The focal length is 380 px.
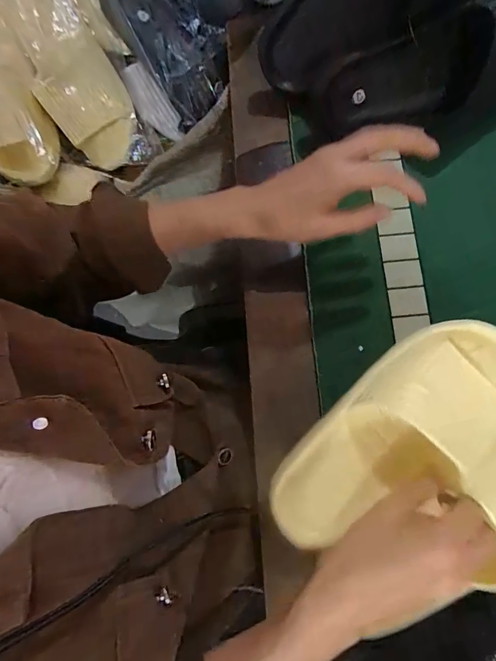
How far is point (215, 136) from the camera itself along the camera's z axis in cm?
51.2

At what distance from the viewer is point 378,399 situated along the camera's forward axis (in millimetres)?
296

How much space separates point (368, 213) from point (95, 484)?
28.3 cm

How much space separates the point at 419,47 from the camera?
1.199 feet

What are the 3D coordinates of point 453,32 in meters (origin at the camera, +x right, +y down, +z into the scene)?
(0.193, -0.280, 0.349)

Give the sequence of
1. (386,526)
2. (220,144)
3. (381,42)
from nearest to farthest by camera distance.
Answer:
1. (386,526)
2. (381,42)
3. (220,144)

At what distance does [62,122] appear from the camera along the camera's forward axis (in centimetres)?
55.6

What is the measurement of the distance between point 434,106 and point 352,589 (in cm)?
46.9

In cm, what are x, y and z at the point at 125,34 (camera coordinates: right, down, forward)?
(-16.0, -39.1, 51.5)

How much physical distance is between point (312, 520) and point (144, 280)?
0.278m

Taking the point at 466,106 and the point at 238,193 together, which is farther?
the point at 466,106

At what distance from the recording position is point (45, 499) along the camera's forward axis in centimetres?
22.9

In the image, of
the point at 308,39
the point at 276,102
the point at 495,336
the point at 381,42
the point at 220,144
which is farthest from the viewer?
the point at 220,144

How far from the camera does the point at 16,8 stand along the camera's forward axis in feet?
1.700

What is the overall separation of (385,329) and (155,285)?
24.8 cm

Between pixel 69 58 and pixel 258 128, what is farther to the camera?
pixel 69 58

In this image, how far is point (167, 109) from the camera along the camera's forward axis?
56.1 cm

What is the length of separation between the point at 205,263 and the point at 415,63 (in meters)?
0.397

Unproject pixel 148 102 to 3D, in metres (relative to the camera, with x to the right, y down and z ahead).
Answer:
(-0.142, -0.329, 0.561)

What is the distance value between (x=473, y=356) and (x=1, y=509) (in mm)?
354

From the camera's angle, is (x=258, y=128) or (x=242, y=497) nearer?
(x=242, y=497)

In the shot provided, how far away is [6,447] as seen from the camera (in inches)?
8.54

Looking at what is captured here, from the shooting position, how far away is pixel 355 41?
37.9 cm
